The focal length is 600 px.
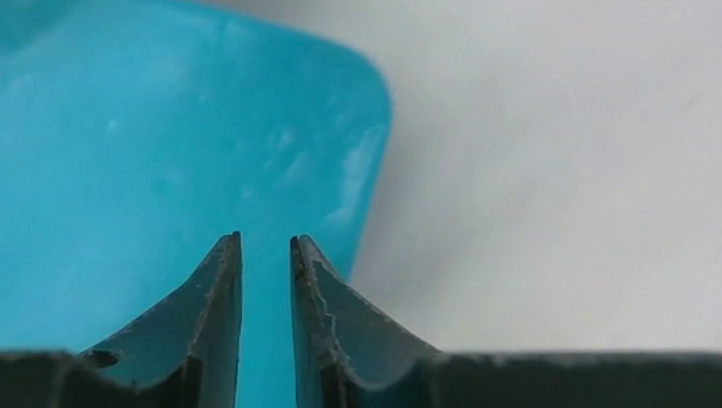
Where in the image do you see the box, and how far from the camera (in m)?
(76, 164), 0.190 m

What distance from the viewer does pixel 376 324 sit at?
0.299 ft

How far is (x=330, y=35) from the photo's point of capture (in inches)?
10.71

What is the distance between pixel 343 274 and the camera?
8.60 inches

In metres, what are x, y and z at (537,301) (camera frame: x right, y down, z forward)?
(0.084, 0.047, 0.310)

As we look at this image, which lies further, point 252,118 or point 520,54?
point 520,54

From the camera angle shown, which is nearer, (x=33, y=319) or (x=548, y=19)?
(x=33, y=319)

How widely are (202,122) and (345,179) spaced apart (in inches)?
2.12

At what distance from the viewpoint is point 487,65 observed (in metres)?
0.292

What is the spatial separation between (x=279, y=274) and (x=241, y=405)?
4.9cm

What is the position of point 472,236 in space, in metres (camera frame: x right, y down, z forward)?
(0.052, 0.016, 0.298)

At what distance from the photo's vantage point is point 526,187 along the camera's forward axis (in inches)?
11.91

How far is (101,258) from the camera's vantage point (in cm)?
19.6

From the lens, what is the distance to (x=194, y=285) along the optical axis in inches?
4.13

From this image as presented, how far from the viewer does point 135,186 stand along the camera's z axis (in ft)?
0.643

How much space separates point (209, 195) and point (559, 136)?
18.2 centimetres

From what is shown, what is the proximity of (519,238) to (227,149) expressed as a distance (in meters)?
0.163

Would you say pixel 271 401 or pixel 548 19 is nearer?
pixel 271 401
